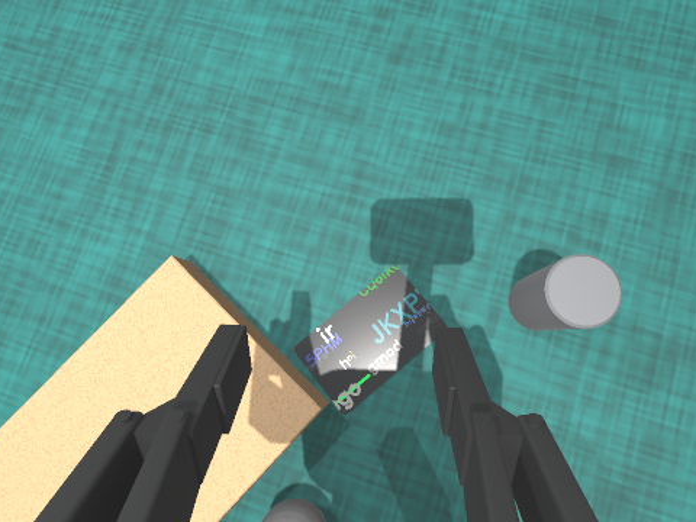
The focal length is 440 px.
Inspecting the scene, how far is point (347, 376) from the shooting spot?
27.9cm

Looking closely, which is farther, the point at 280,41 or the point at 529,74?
the point at 280,41

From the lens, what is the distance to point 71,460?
0.876 ft

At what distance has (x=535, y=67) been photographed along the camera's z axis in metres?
0.296

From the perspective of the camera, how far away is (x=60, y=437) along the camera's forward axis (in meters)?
0.270

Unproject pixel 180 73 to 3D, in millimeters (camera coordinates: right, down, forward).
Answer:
(-122, -138, 333)

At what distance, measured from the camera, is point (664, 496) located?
243 millimetres

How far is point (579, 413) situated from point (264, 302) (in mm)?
208

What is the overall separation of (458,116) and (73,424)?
0.308 metres

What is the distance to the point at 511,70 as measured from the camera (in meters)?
0.298

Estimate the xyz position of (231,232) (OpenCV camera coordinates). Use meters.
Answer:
(-0.079, -0.019, 0.307)

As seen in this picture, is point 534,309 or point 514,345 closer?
point 534,309

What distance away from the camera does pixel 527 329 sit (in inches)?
10.58

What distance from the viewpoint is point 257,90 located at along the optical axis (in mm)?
322

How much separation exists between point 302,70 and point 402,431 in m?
0.256

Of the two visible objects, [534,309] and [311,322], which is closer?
[534,309]

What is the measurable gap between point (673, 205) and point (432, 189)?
0.154 meters
